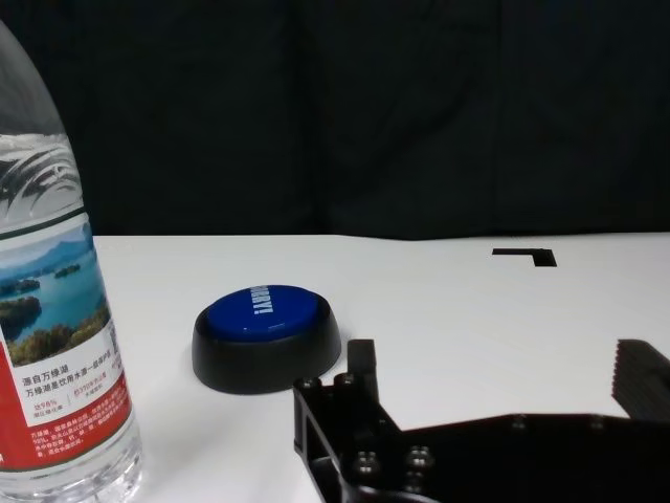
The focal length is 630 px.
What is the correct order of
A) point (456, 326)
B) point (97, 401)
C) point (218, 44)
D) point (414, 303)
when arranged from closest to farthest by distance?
point (97, 401), point (456, 326), point (414, 303), point (218, 44)

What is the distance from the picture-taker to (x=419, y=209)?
1.842ft

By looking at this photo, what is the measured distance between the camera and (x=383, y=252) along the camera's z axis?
549 millimetres

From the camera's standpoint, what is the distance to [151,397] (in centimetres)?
34.9

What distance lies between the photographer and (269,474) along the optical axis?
0.280 m

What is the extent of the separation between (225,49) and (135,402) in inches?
13.13

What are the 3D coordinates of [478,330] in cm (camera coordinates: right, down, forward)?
(8.4, 4.4, 39.7)

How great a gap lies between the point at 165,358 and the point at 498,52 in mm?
339

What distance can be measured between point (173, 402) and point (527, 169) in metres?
0.341

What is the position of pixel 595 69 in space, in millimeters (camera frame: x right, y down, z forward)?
(190, -145, 486)

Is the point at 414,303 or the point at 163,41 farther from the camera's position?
the point at 163,41

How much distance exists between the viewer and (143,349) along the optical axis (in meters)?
0.405

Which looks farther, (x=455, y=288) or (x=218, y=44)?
(x=218, y=44)

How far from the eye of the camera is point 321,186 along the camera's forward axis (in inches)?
23.69

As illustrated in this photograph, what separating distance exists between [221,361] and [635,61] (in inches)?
14.70

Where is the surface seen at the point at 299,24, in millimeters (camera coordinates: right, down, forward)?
(-38, -199, 540)

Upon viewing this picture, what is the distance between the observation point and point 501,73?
0.504m

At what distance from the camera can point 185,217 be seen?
2.067 feet

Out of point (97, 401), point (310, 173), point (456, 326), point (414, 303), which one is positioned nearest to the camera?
point (97, 401)

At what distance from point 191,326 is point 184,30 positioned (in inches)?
10.59

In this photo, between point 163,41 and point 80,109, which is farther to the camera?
point 80,109

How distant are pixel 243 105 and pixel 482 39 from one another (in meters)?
0.215

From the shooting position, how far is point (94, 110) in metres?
0.586
